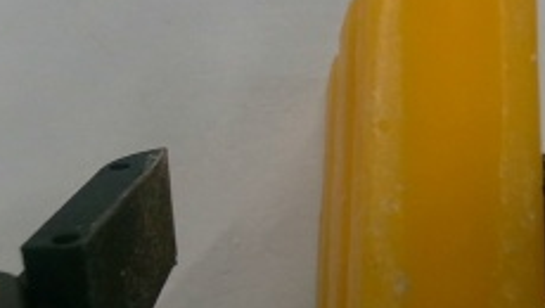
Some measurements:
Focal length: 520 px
Quick one: how much further out is the spot at pixel (x=50, y=41) than the yellow-orange block at (x=439, y=221) (millimeters)? Answer in JSON. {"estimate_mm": 82}
Next, the distance between the yellow-orange block at (x=439, y=221) and the spot at pixel (x=86, y=259). I need it in millimeters. Answer in JSON. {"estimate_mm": 51}
Estimate depth: the spot at pixel (x=515, y=41). I need it in millimeters. Answer in JSON. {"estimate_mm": 83}
What's the depth of the spot at pixel (x=453, y=100) in this frame (millimeters)? Answer in JSON. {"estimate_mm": 81}
What's the camera depth reading for the spot at pixel (x=415, y=27) (millimeters)? Answer in JSON. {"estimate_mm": 85}
how far is it the spot at pixel (x=415, y=27) to the spot at pixel (x=515, y=41)
I need it in millimeters. Answer in JSON. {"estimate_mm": 17}
